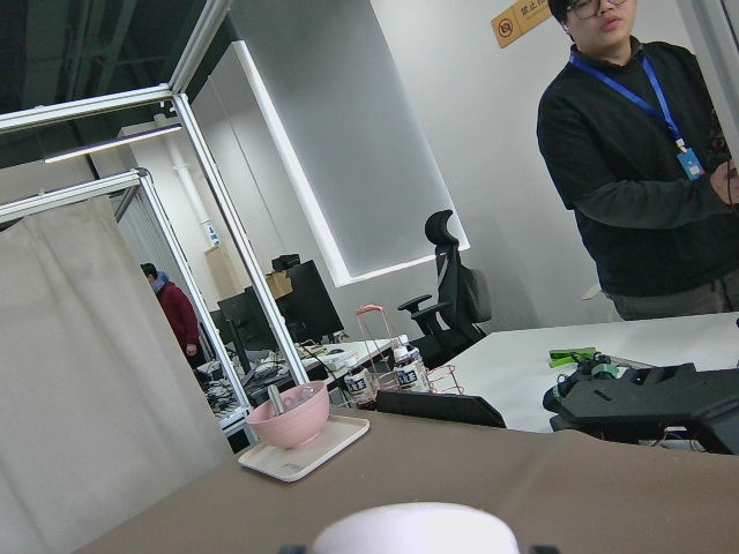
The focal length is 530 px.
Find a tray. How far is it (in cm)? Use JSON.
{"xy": [291, 464], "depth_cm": 111.2}
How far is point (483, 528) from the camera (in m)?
0.142
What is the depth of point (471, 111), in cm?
309.8
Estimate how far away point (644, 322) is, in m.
1.364
